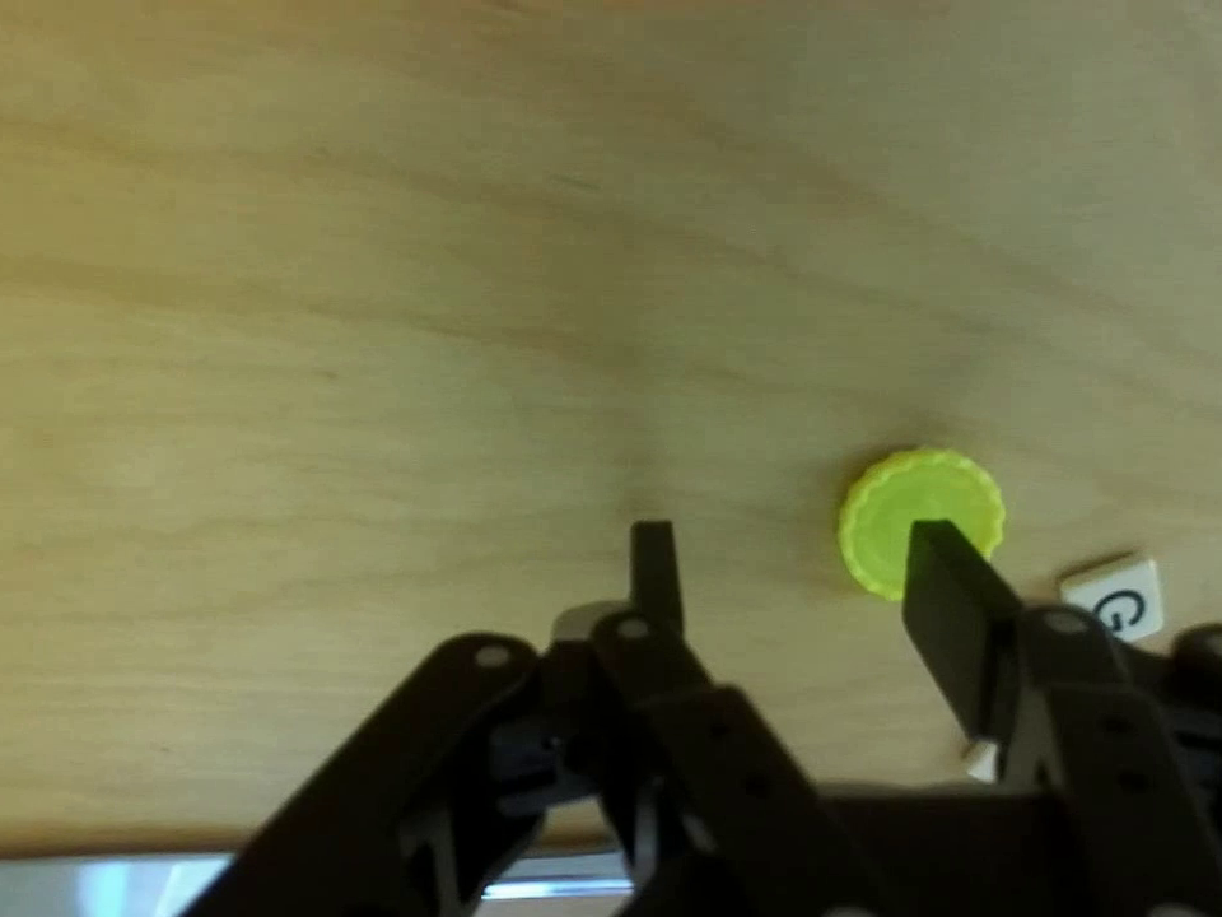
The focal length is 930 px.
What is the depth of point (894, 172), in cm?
15.4
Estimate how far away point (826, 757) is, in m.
0.20
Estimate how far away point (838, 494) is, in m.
0.18
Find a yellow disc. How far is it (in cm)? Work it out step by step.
Location: (920, 485)
Opposite edges: (842, 552), (994, 481)
Span in pixels = √((994 − 842)² + (552 − 481)²) = 168 px
Real span ≈ 3.1 cm
Depth = focal length × real span ÷ span in pixels = 930 × 3.1 ÷ 168 = 17.2 cm
